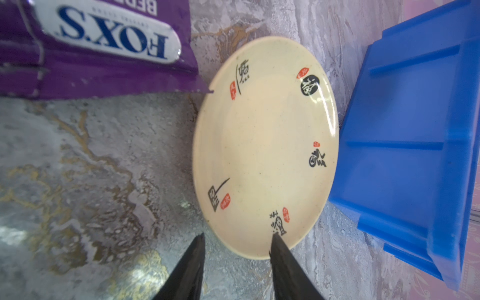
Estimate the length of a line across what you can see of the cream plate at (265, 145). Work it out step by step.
Real size ≈ 14.2 cm
Edge pixels: (257, 259), (273, 36)
Size in the image = √((273 - 257)² + (259 - 36)²) = 224 px
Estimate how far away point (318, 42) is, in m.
0.171
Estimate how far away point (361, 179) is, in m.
0.163
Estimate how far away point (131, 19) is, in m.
0.063
